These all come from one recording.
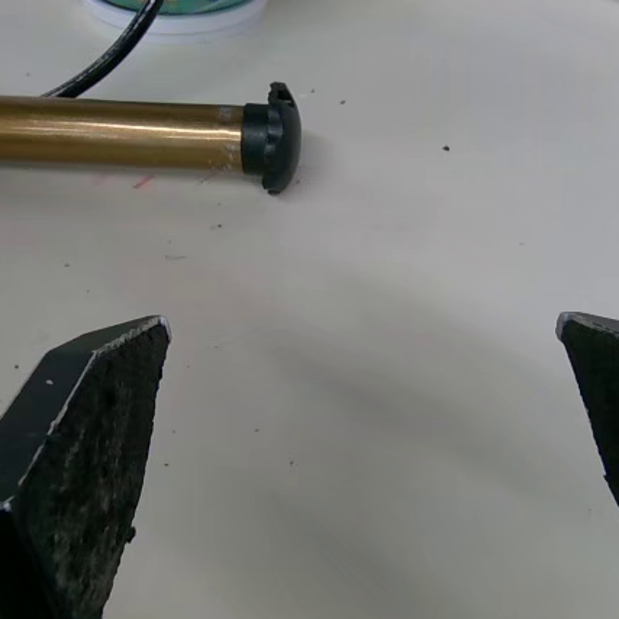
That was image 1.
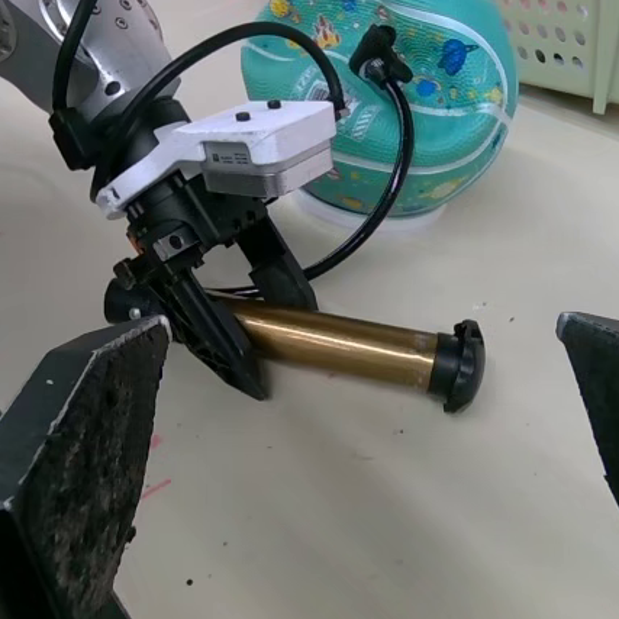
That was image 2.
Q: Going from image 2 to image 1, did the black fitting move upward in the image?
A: Yes.
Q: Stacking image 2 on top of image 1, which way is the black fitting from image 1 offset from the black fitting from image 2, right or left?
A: Left.
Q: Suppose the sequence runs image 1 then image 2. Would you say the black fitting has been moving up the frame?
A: No.
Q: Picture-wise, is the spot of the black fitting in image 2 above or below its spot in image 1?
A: Below.
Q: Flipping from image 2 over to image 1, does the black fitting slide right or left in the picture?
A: Left.
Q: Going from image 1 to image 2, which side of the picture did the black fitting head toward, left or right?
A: Right.
